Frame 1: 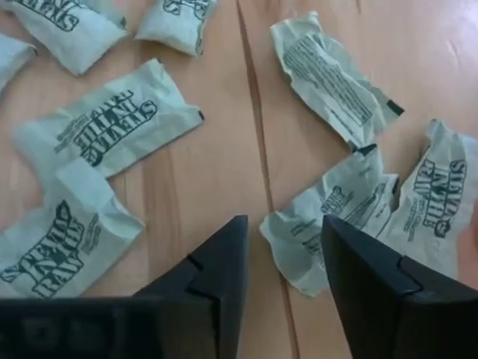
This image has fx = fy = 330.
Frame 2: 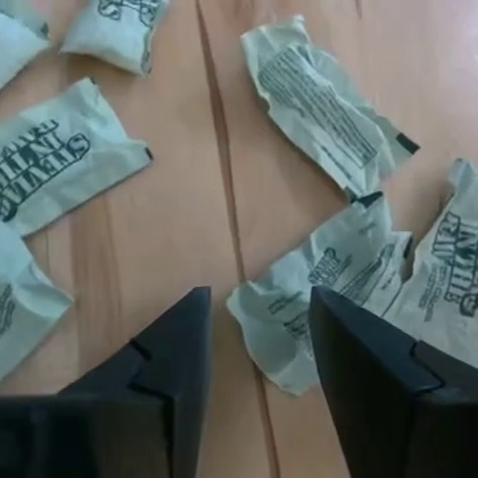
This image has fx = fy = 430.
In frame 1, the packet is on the right.
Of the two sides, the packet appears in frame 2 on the right.
